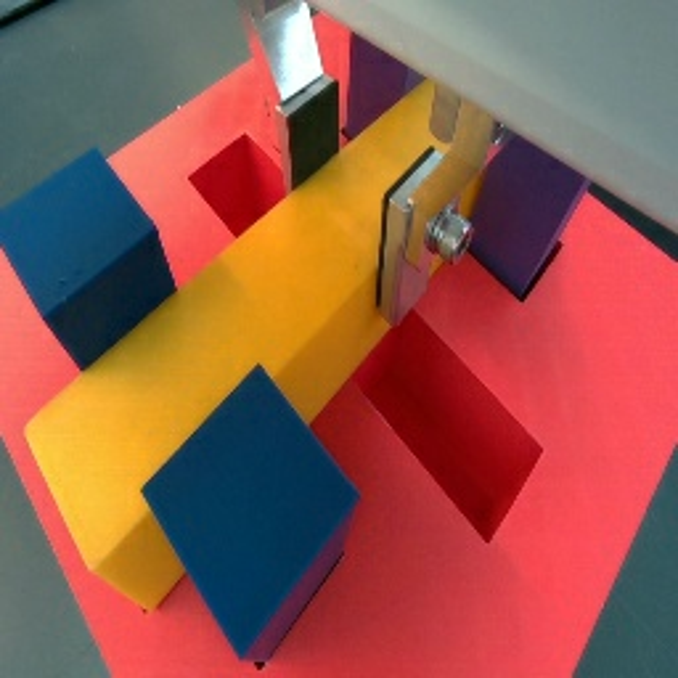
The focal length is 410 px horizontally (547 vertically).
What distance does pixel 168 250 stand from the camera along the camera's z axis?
0.169 meters

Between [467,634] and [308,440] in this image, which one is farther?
[467,634]

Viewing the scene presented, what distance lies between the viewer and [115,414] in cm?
10.2

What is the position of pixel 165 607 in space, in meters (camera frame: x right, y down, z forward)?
(-0.048, 0.058, 0.118)

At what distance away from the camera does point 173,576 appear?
0.115 meters

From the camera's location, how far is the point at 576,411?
0.146 m

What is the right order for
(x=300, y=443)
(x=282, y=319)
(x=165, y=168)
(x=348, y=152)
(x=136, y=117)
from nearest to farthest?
(x=300, y=443)
(x=282, y=319)
(x=348, y=152)
(x=165, y=168)
(x=136, y=117)

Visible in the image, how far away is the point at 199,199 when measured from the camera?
18.0 cm

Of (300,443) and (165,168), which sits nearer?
(300,443)

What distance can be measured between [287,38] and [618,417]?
14.7 centimetres

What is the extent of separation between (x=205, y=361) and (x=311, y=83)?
0.074 metres

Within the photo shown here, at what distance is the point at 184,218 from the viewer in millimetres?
176

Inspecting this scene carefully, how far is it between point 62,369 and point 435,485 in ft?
0.440

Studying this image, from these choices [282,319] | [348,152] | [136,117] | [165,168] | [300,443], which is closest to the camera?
[300,443]

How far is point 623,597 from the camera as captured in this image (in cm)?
17.5

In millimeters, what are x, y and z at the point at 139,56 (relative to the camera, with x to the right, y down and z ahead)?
(-142, -157, 303)

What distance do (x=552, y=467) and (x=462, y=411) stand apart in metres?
0.038

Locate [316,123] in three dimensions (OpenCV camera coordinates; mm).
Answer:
(-5, -52, 132)

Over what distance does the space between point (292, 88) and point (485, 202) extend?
0.078 meters

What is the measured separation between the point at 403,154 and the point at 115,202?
0.094 m

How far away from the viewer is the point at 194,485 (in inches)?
3.17

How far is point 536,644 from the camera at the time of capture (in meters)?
0.118
